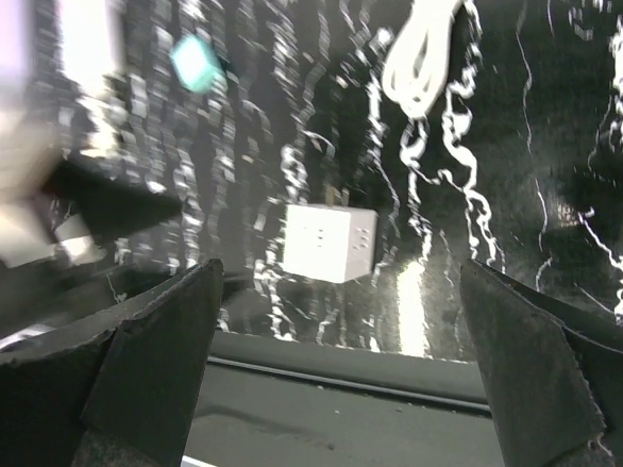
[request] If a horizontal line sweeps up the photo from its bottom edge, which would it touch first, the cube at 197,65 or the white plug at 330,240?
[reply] The white plug
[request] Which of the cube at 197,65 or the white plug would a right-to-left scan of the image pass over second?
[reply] The cube
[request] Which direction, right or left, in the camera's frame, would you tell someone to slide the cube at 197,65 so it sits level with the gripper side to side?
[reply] Right
